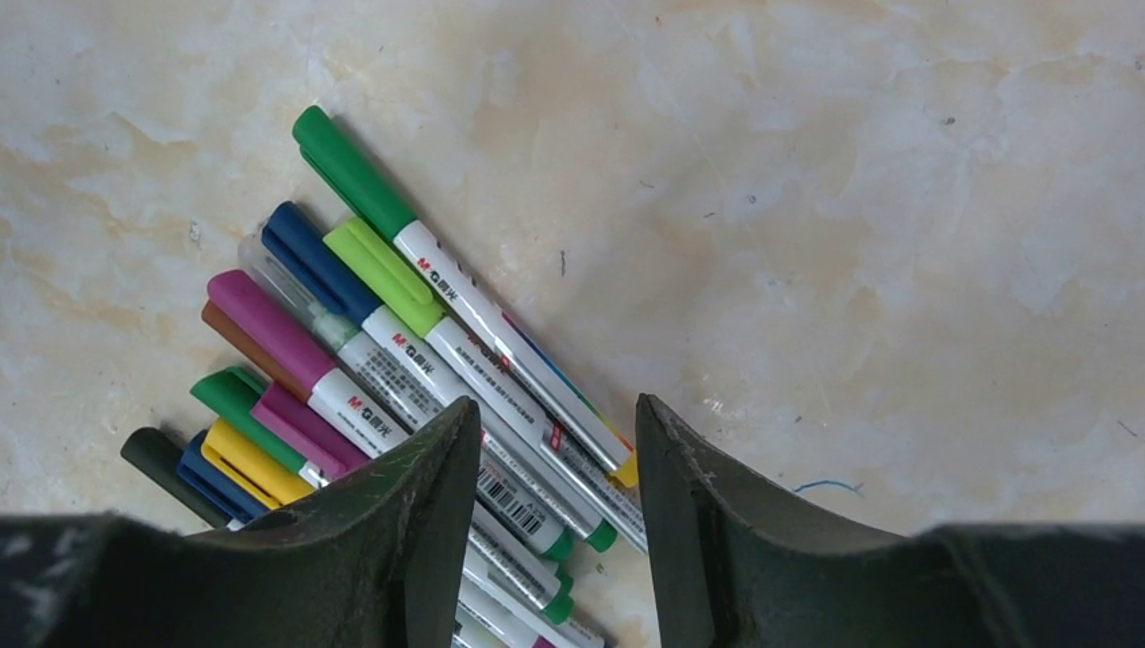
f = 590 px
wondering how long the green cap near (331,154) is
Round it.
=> approx. 4 cm
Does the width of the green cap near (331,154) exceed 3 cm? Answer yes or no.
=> no
